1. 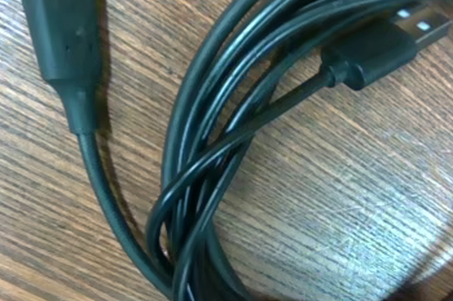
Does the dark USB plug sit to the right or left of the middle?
Right

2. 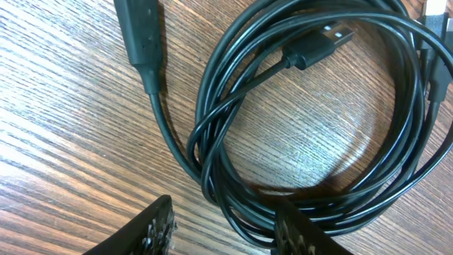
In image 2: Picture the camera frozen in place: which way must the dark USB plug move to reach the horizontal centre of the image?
Left

